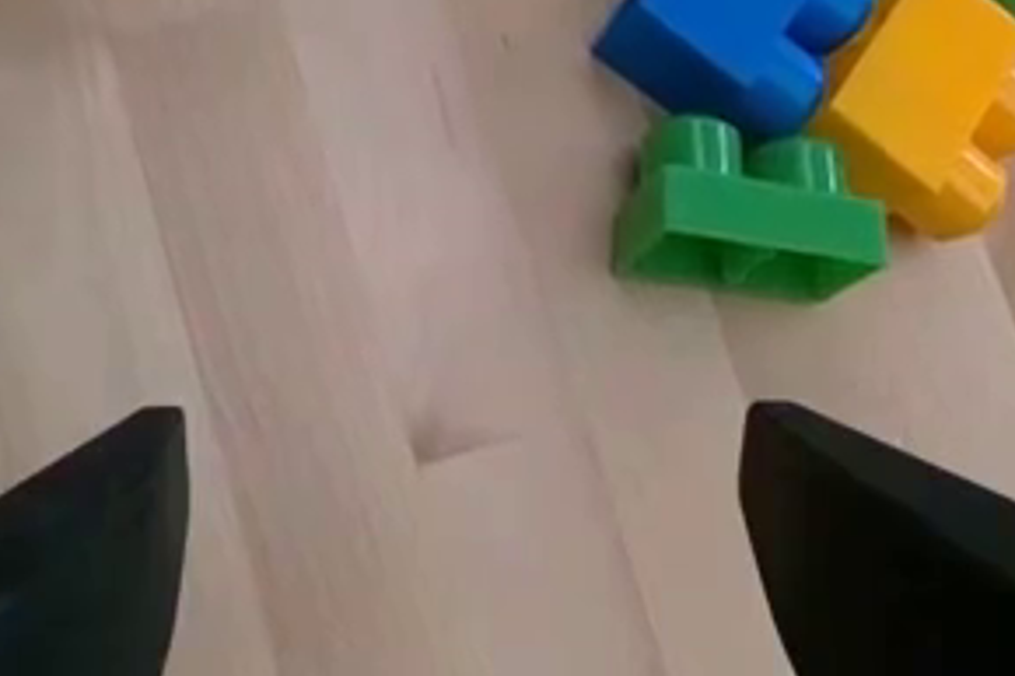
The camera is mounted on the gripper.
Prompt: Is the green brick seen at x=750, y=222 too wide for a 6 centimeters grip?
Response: No.

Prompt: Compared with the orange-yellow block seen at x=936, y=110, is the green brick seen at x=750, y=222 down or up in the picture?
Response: Down.

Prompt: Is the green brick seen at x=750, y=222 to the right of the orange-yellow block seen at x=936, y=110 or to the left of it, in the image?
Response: Left.

